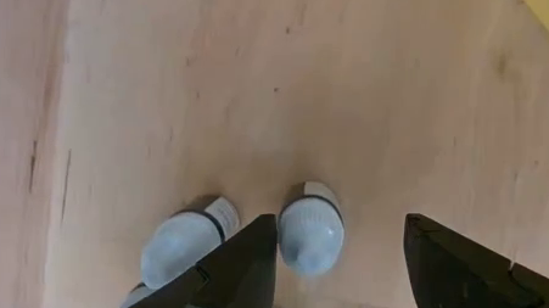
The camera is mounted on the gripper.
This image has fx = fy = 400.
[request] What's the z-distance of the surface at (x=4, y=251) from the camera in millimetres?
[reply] 148 mm
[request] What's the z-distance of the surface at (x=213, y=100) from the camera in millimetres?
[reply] 134 mm
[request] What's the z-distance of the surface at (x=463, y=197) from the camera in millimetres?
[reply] 128 mm
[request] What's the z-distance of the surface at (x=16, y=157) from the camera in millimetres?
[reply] 144 mm
